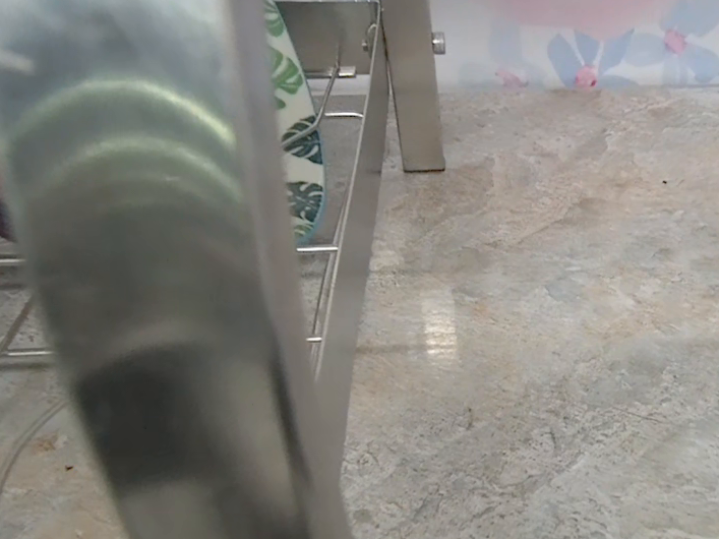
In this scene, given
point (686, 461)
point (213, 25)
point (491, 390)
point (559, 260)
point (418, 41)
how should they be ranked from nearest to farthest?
point (213, 25)
point (686, 461)
point (491, 390)
point (559, 260)
point (418, 41)

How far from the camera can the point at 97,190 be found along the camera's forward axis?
0.057 m

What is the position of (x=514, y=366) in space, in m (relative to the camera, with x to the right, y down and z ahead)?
(0.056, 0.033, 0.245)

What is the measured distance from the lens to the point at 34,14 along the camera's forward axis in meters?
0.056

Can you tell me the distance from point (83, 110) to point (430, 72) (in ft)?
0.889

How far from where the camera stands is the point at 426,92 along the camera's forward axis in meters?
0.319

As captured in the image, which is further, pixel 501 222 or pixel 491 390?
pixel 501 222

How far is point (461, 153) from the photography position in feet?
1.169

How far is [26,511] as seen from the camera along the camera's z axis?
0.773 feet

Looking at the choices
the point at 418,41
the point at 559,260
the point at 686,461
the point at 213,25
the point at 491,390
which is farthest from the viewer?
the point at 418,41

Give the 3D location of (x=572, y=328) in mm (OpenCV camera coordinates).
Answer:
(81, 21, 254)

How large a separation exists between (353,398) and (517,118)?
0.196 m

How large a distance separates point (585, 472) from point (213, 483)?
6.66 inches

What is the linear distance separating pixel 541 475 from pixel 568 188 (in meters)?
0.157

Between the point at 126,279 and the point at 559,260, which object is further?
the point at 559,260

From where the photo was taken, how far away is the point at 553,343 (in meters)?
0.250

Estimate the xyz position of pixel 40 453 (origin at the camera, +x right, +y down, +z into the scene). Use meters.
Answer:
(-0.099, 0.058, 0.253)

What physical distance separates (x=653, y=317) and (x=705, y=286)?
0.101 feet

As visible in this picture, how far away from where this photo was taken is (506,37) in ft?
1.406

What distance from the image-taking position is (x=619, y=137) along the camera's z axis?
0.349 meters

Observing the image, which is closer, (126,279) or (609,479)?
(126,279)

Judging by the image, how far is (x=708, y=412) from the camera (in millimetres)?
213

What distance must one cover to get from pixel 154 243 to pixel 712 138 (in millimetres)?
349
